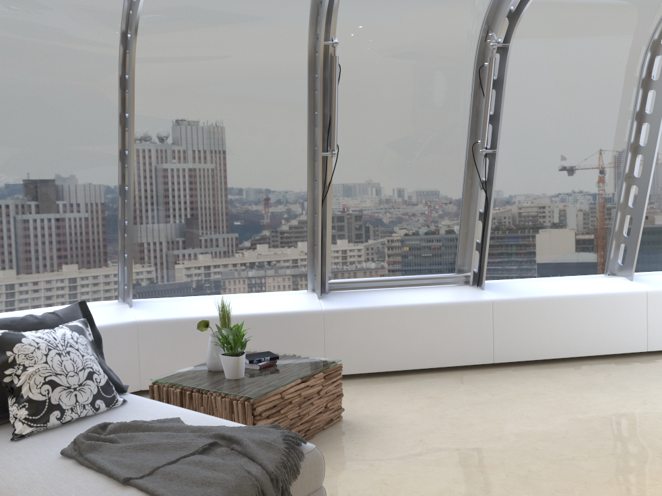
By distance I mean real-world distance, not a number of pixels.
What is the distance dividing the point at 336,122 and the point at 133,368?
2.60m

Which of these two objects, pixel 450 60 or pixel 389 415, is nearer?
pixel 389 415

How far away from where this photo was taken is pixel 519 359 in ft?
17.9

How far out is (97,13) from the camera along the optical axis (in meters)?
4.38

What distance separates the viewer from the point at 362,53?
4.98 m

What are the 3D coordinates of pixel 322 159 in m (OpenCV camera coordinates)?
(-0.07, -0.77, 5.20)

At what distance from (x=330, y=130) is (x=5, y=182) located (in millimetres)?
2502

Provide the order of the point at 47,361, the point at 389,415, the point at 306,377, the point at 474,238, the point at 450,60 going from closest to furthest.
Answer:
the point at 47,361 → the point at 306,377 → the point at 389,415 → the point at 450,60 → the point at 474,238

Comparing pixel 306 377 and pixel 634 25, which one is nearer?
pixel 306 377

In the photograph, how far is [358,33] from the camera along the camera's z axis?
4.88 m

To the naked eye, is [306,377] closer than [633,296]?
Yes

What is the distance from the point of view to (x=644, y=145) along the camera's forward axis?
5.71 m

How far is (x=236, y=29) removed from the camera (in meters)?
4.71

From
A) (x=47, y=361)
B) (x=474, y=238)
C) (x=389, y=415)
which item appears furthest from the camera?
(x=474, y=238)

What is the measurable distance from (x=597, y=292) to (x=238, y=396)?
146 inches

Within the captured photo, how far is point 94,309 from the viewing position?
495 centimetres

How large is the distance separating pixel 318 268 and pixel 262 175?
946 mm

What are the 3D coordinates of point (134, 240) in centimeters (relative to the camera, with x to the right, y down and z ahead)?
(-171, -6, 520)

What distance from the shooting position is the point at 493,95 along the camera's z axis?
526 cm

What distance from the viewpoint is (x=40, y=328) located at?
10.7 ft

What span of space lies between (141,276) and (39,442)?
271 cm

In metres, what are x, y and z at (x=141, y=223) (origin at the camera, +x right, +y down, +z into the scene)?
(-1.64, -0.21, 5.16)

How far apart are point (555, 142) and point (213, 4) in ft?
10.7
